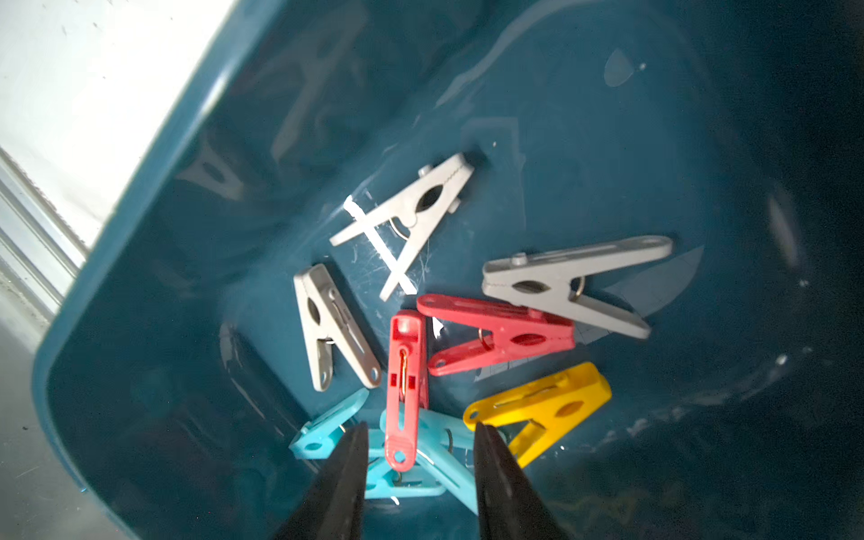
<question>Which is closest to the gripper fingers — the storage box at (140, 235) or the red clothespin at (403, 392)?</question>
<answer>red clothespin</answer>
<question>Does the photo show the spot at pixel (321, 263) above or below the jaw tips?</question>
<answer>above</answer>
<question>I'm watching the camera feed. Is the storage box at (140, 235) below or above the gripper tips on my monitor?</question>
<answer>above</answer>
